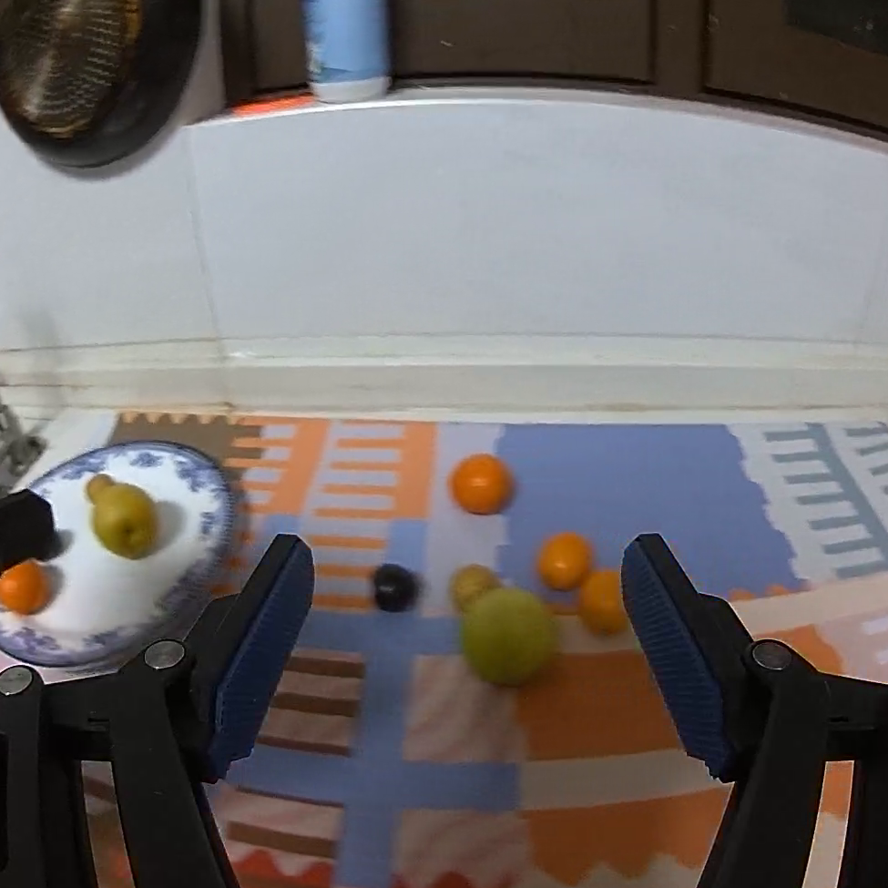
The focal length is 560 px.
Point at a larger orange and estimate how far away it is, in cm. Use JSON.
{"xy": [481, 484], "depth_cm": 34.9}
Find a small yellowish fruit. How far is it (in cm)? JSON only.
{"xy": [472, 581], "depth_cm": 28.8}
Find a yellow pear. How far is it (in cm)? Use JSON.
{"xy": [123, 515], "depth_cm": 29.8}
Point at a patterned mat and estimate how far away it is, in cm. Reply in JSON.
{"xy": [595, 711], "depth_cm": 23.8}
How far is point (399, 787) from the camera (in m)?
0.205
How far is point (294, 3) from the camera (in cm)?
36.5
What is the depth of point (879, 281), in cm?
40.8
